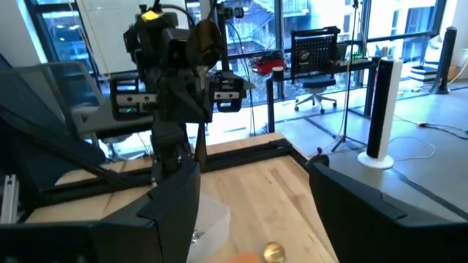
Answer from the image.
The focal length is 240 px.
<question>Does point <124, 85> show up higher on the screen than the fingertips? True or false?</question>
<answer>True.</answer>
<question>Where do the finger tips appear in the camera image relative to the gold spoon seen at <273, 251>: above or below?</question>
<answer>Above.</answer>
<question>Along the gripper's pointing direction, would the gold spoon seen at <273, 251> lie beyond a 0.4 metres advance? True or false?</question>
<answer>False.</answer>
